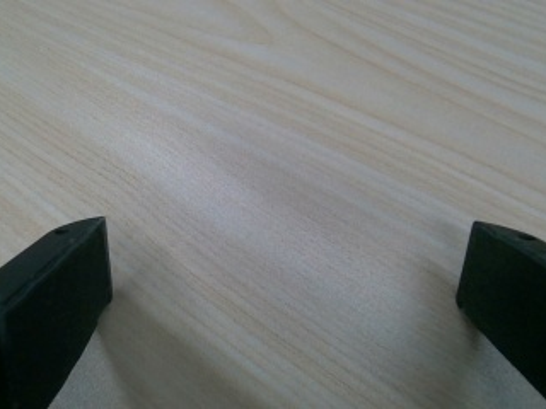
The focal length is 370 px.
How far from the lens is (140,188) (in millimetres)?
111

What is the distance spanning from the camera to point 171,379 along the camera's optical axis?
3.44 inches

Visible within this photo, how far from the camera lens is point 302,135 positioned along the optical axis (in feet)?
0.406

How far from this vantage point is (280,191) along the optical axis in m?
0.113

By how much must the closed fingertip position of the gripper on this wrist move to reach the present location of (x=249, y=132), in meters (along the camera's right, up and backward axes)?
(-0.009, 0.031, -0.010)

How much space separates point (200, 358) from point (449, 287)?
0.068 m

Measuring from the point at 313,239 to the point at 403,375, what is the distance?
0.132 ft

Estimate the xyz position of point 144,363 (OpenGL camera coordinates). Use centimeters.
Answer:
(-3.2, -3.9, -8.8)

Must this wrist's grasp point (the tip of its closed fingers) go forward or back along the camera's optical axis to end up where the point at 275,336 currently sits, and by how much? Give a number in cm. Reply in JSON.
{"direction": "back", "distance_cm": 1.9}

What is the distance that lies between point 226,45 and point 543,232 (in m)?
0.122

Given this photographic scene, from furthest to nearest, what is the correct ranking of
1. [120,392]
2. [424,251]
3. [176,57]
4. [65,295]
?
[176,57]
[424,251]
[120,392]
[65,295]

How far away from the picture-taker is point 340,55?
0.143m

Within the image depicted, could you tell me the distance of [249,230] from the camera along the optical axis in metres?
0.107

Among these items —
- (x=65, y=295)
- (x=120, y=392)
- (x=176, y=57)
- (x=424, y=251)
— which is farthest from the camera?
(x=176, y=57)

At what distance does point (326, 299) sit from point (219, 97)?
0.252ft

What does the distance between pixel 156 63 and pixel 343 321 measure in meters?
0.110

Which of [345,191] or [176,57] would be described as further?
[176,57]

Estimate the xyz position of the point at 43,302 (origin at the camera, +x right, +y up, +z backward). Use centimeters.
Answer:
(-3.6, -1.5, -5.5)

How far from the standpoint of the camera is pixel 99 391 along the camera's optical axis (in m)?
0.085

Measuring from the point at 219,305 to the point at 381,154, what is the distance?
0.070m

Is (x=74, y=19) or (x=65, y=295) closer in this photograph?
(x=65, y=295)

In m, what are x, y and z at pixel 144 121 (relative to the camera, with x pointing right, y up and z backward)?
(-0.044, 0.028, -0.122)

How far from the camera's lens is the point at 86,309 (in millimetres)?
69

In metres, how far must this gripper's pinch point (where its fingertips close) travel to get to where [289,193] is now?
0.011

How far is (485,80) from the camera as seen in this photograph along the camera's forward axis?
0.458 ft

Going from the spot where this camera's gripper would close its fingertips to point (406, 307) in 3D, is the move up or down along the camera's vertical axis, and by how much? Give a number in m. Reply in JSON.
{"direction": "down", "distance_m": 0.020}

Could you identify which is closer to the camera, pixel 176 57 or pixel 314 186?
pixel 314 186
